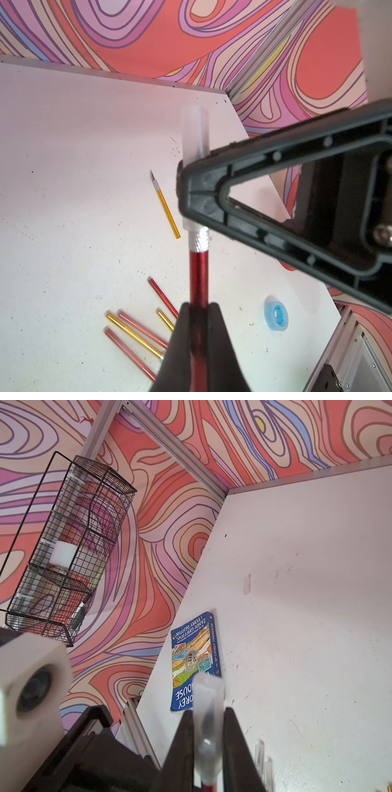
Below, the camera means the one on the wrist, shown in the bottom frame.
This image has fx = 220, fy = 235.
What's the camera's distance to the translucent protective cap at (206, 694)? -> 0.090 meters
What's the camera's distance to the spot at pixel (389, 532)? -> 0.318 meters
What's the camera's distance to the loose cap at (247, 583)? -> 0.513 meters
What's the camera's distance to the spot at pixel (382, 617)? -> 0.290 meters
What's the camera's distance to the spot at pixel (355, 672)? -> 0.295 meters
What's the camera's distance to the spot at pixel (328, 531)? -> 0.396 meters
